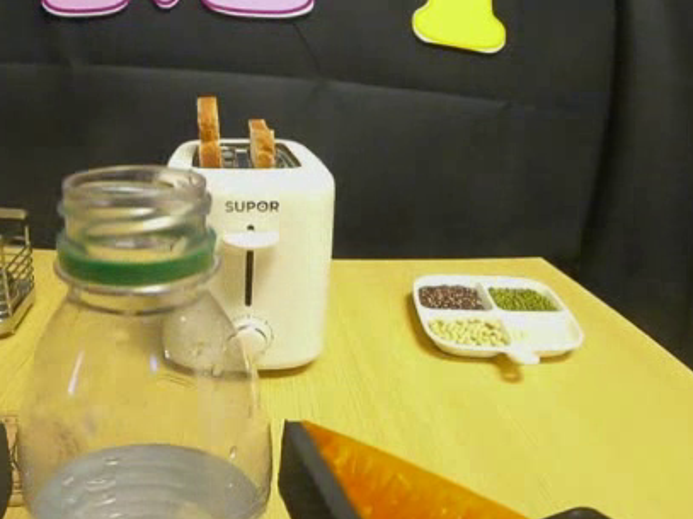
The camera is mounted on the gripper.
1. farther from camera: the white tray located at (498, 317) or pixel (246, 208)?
The white tray located at (498, 317)
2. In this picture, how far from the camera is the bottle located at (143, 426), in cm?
Around 10.5cm
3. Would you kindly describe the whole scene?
A clear bottle with a green ring around its neck is in the foreground, with a white toaster holding bread behind it on a light wooden table. To the right is a white divided dish with beans or grains in some of its sections, and a black cloth hangs behind the table. Part of a wire rack shows at the left edge, and dark and orange parts, probably of the gripper, show at the bottom.
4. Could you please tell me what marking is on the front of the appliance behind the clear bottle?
It has the word "SUPOR" printed in dark capital letters.
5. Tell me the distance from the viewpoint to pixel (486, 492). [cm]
Around 29.8cm
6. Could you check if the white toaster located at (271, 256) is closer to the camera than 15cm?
No
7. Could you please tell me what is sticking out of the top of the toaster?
Slices of bread
